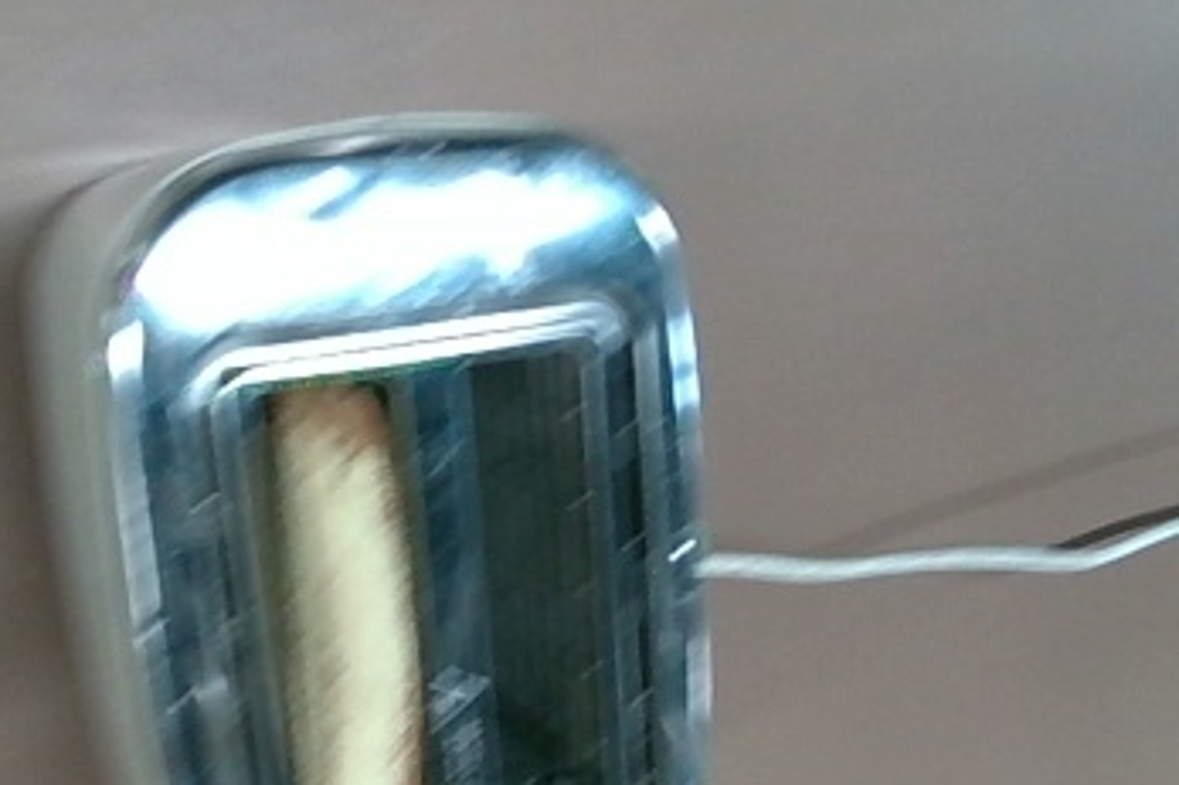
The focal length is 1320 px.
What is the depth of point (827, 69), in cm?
55.4
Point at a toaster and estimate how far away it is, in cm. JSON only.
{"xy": [365, 378], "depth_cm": 31.4}
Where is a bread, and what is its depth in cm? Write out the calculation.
Position in the image: (351, 660)
Opposite edges: (284, 615), (413, 607)
Apparent span = √((413 - 284)² + (615 - 607)²) = 129 px
True span ≈ 3.3 cm
Depth = focal length · true span / apparent span = 1320 · 3.3 / 129 = 33.8 cm
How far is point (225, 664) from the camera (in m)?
0.317
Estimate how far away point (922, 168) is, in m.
0.583
